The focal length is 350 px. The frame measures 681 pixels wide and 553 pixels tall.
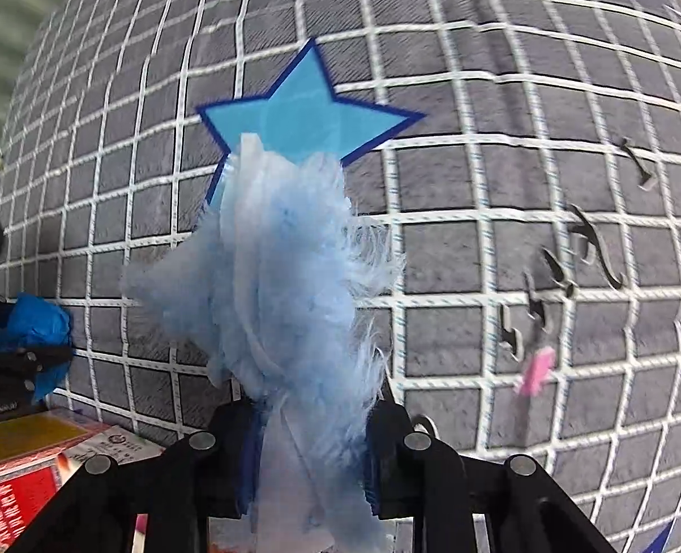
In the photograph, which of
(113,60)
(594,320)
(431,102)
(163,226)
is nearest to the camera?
(594,320)

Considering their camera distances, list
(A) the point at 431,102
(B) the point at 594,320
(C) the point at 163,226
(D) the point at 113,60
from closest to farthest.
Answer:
(B) the point at 594,320, (A) the point at 431,102, (C) the point at 163,226, (D) the point at 113,60

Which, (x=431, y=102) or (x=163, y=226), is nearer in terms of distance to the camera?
(x=431, y=102)

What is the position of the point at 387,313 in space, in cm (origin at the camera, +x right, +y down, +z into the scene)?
(2.1, 1.6, 15.3)

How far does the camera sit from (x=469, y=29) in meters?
0.150

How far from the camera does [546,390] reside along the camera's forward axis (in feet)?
0.445

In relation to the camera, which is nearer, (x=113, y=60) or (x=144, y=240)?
(x=144, y=240)

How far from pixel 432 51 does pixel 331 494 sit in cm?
20.1

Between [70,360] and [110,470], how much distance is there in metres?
0.201

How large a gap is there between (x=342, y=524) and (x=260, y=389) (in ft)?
0.156

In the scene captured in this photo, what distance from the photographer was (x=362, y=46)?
0.531 feet

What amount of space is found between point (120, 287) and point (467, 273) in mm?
195

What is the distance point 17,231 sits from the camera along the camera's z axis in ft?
0.723

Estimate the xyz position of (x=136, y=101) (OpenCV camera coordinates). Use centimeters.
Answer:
(-14.1, -12.6, 19.3)

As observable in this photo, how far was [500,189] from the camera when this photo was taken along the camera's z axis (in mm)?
145

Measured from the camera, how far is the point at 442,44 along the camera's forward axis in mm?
154

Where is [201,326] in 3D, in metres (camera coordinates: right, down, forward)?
(-0.042, 0.015, 0.098)

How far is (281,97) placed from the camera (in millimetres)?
170

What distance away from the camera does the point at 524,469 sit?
0.212ft

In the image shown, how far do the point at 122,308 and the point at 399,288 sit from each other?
16.3cm

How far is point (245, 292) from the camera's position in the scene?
8.8cm

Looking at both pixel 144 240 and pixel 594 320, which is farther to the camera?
pixel 144 240

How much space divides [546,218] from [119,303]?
9.44 inches
